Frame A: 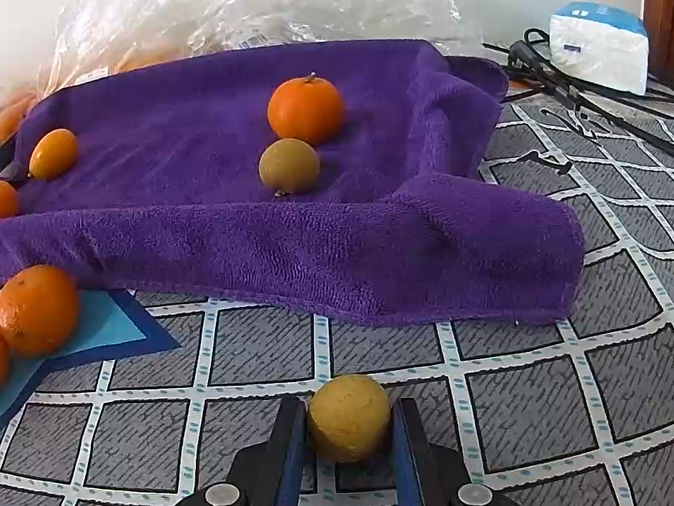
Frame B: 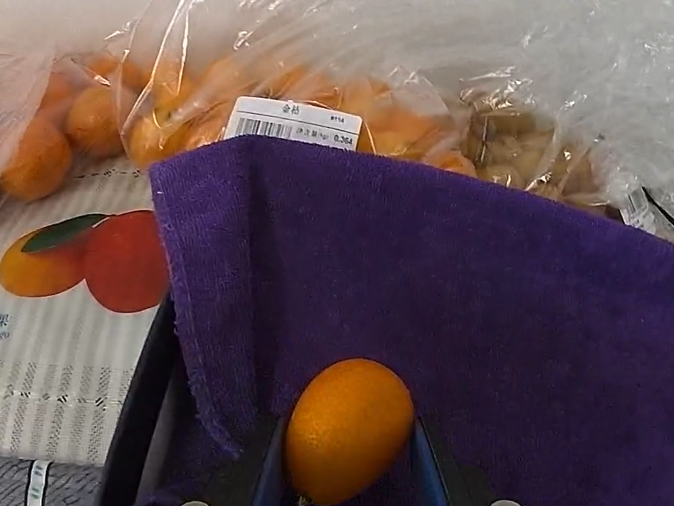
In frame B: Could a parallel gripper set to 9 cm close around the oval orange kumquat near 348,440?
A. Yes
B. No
A.
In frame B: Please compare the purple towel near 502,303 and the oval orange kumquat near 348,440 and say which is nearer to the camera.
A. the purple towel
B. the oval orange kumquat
B.
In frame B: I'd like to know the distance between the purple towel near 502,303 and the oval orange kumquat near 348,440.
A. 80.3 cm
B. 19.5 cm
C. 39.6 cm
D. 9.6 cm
D.
